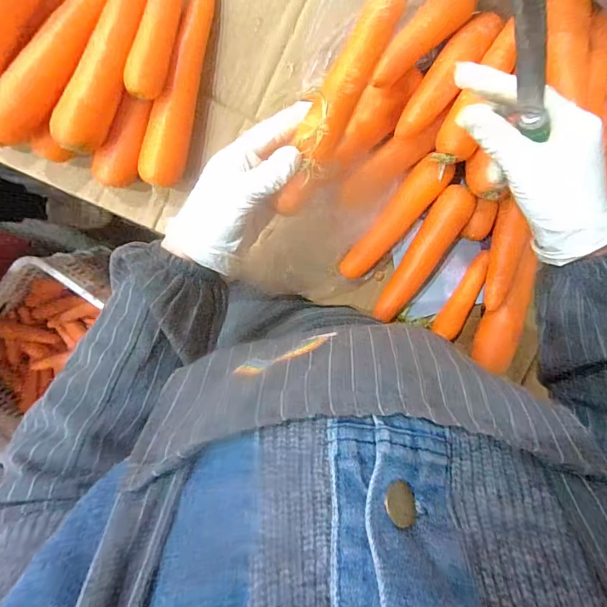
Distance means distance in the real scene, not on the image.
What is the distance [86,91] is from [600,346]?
442mm

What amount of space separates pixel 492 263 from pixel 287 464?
30.9cm

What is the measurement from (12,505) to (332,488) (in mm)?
214

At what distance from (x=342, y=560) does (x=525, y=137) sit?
0.252 metres

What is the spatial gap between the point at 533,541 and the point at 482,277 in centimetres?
28.4

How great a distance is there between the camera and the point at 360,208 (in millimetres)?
389

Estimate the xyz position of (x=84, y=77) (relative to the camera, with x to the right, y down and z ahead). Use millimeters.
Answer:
(-186, -197, 337)

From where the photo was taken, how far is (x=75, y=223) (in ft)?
4.063

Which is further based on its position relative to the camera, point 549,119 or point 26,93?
point 26,93

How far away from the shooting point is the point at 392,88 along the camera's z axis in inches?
13.41

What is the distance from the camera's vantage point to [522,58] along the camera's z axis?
0.201 metres

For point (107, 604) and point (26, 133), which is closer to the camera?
point (107, 604)

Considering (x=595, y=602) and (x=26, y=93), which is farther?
(x=26, y=93)

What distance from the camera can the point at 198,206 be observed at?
29.2cm

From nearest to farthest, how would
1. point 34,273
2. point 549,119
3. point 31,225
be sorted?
1. point 549,119
2. point 34,273
3. point 31,225

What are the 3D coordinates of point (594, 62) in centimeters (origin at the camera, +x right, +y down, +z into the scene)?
(26.6, -22.0, 31.2)

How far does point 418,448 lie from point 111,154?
36.4 cm

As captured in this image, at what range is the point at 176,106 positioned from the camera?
369 millimetres

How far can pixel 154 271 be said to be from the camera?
0.278 meters

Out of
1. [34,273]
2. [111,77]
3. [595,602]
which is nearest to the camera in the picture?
[595,602]

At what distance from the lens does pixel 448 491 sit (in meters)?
0.178

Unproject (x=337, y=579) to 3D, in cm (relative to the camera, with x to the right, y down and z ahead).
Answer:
(1.4, 9.7, 15.7)

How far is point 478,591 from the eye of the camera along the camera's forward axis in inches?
6.16
